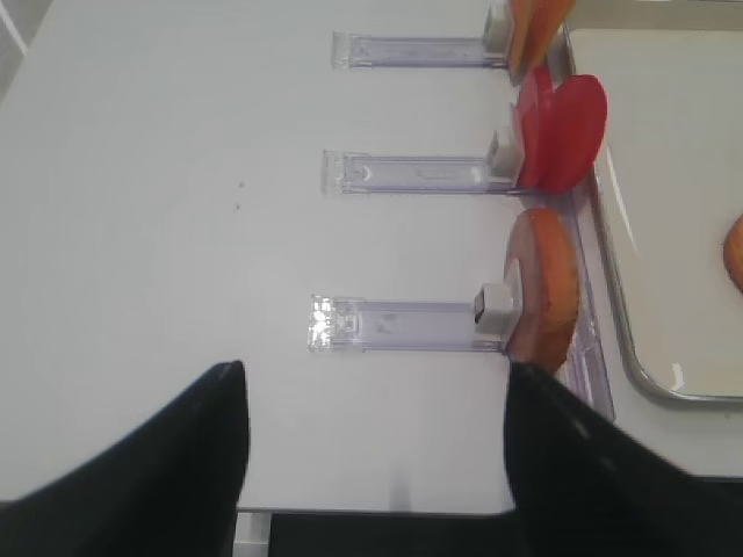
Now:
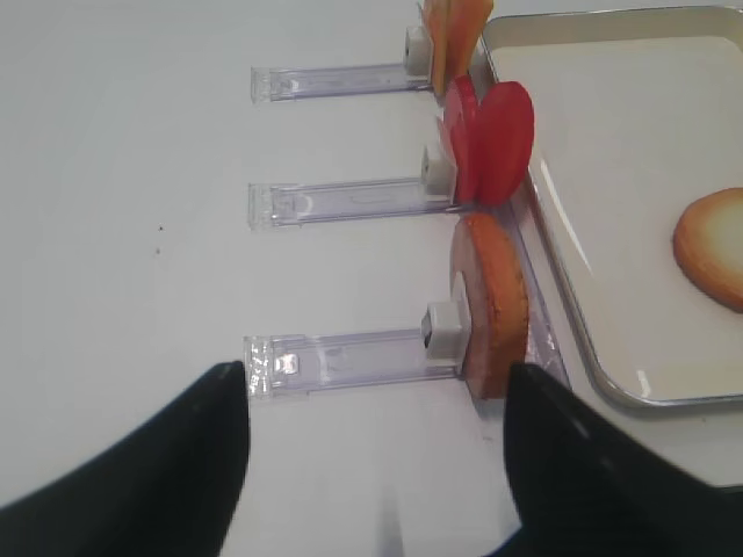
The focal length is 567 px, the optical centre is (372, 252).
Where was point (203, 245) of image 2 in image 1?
[279, 204]
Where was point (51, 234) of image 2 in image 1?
[145, 180]
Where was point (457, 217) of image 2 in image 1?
[519, 203]
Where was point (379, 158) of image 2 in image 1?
[447, 134]
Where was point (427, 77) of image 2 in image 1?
[504, 55]
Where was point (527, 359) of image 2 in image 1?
[570, 346]
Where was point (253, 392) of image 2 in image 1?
[313, 345]
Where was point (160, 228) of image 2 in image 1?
[240, 184]
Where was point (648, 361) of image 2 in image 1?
[683, 358]
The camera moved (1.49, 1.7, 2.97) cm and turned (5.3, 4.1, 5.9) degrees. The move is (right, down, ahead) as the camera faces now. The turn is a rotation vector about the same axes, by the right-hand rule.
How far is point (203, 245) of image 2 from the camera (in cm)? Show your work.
In image 1: (279, 204)
Lens distortion: small
With the camera's turn undone = (279, 204) rotated by (-5.3, -4.1, -5.9) degrees = (235, 268)
Shift in x = 235 - 203 = 32 px
Pixels from centre = 235 - 372 = -137 px
Depth = (focal length * move right - pixels from centre * move ahead) / shift = (567 * 1.49 - (-137) * 2.97) / 32 = (844.83 - (-406.89)) / 32 = 1251.72 / 32 = 39.1 cm
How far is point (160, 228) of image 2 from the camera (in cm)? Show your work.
In image 1: (240, 184)
Lens distortion: small
With the camera's turn undone = (240, 184) rotated by (-5.3, -4.1, -5.9) degrees = (194, 252)
Shift in x = 194 - 160 = 34 px
Pixels from centre = 194 - 372 = -178 px
Depth = (focal length * move right - pixels from centre * move ahead) / shift = (567 * 1.49 - (-178) * 2.97) / 34 = (844.83 - (-528.66)) / 34 = 1373.49 / 34 = 40.4 cm
